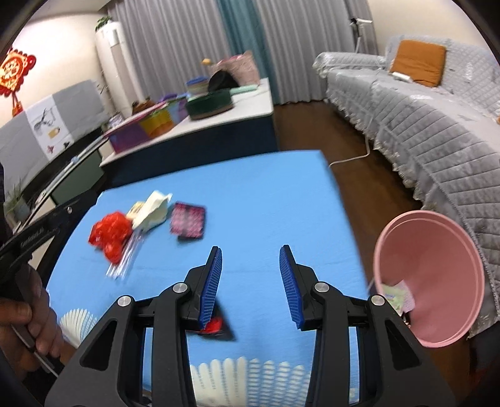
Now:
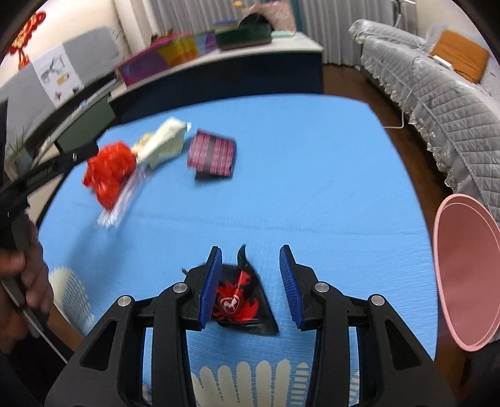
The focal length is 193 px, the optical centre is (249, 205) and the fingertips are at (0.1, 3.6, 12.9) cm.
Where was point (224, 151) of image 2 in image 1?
[196, 218]
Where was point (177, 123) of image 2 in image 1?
[161, 197]
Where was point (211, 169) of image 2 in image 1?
[188, 233]
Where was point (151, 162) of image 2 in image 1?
[144, 228]
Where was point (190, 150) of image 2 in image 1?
[171, 219]
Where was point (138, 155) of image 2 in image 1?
[134, 222]
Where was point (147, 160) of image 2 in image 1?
[141, 226]
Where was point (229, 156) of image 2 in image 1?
[200, 222]
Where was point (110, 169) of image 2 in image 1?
[113, 233]
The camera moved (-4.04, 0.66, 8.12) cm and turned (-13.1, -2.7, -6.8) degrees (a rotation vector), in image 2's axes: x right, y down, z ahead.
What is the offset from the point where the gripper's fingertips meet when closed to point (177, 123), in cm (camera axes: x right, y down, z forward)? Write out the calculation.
Match in image 1: (161, 197)
Lens distortion: too large to triangulate
Depth by eye ~ 25.0 cm
Right of the camera ~ -10.6 cm
Down from the camera ~ -12.0 cm
From the fingertips = (right, down, depth) - fingertips = (-10.6, -12.0, 25.0) - (0.1, 3.6, 12.9) = (-10.7, -15.6, 12.1) cm
Between the fingers? no
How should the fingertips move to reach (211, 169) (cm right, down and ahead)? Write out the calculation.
Match in image 1: (188, 233)
Lens distortion: too large to triangulate
Depth by eye ~ 21.1 cm
Right of the camera ~ -4.3 cm
Down from the camera ~ -4.0 cm
From the fingertips = (right, down, depth) - fingertips = (-4.3, -4.0, 21.1) - (0.1, 3.6, 12.9) = (-4.4, -7.6, 8.2) cm
Between the fingers? no
